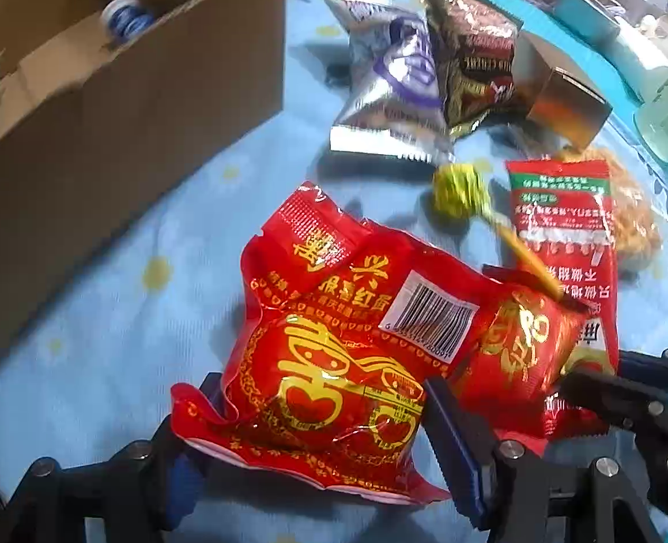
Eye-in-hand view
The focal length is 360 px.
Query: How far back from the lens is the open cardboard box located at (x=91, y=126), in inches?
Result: It's roughly 3.2 in from the lens.
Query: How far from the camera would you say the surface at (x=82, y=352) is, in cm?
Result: Roughly 11.9 cm.
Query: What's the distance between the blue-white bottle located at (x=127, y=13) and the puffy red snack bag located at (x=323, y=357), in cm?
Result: It's about 22.9 cm.
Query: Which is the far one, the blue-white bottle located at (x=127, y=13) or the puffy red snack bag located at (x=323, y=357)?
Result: The more distant is the blue-white bottle.
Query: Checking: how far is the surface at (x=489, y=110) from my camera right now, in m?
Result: About 0.170 m from the camera.
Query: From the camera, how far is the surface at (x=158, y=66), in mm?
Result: Close to 86 mm.
